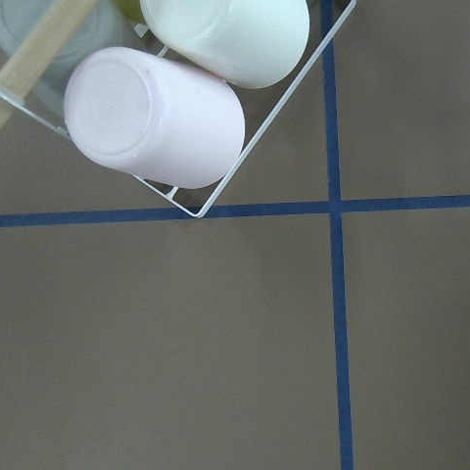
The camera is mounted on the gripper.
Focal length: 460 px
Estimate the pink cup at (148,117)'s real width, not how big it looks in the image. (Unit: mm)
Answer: 60 millimeters
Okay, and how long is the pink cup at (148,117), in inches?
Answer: 3.9 inches
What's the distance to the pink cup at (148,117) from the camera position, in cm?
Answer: 21.1 centimeters
